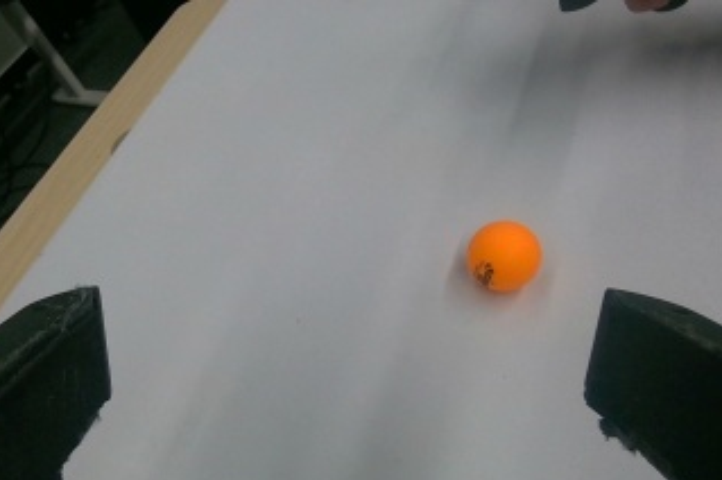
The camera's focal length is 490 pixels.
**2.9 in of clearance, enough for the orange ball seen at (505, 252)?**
yes

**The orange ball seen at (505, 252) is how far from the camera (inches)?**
10.5

